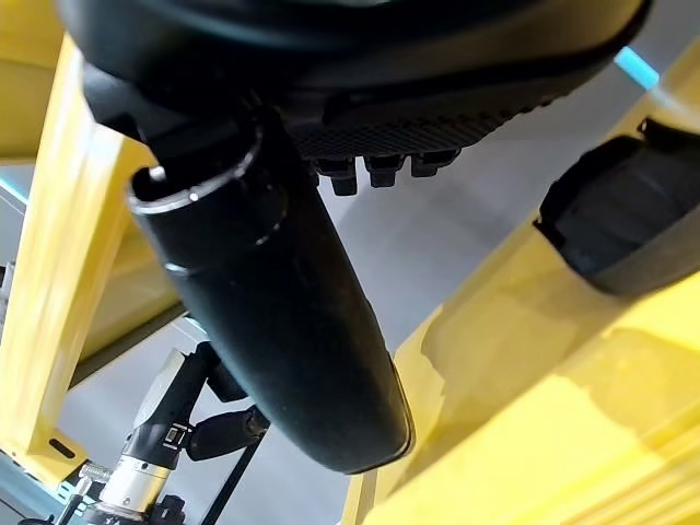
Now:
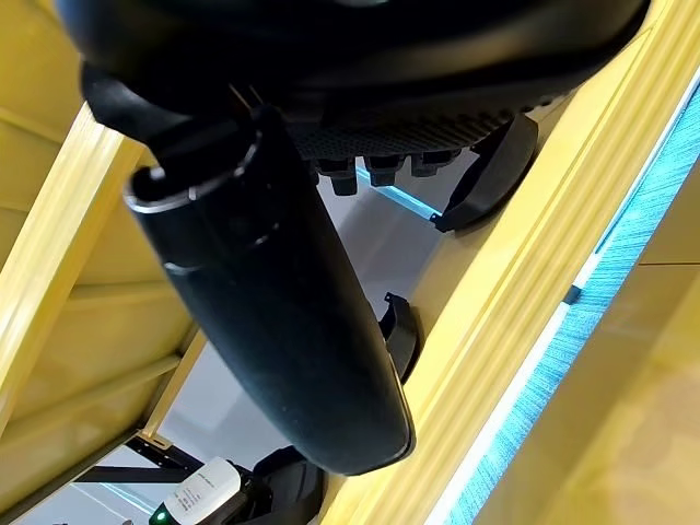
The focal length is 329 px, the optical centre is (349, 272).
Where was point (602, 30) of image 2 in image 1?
on the gripper
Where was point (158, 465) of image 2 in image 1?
hidden
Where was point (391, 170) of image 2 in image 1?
on the gripper
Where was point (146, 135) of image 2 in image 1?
on the gripper
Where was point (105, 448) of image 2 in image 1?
hidden
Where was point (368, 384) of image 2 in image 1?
on the gripper
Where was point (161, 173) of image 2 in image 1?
on the gripper
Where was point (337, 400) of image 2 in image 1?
on the gripper
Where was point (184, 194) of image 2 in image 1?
on the gripper
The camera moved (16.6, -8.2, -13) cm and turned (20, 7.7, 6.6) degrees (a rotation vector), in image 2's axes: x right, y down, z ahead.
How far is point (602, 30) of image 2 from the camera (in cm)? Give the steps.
Match in image 1: it moves with the camera, so can't triangulate
Estimated depth ≈ 4.7 cm
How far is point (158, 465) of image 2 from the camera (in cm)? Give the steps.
Match in image 1: hidden, so can't triangulate
Estimated depth ≈ 77.4 cm
